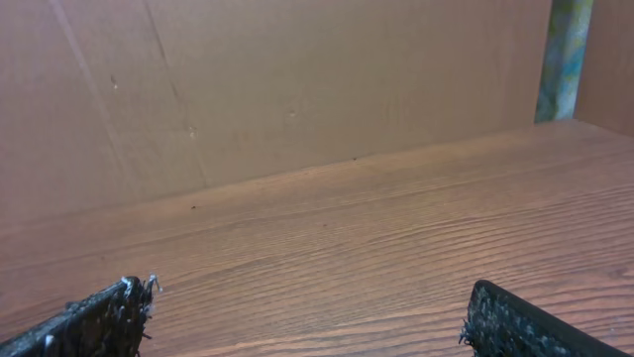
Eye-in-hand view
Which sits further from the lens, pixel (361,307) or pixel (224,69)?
Pixel (224,69).
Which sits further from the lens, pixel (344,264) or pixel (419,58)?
Pixel (419,58).
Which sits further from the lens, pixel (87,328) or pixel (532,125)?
Pixel (532,125).
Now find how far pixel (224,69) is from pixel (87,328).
Just about 54.9 cm.
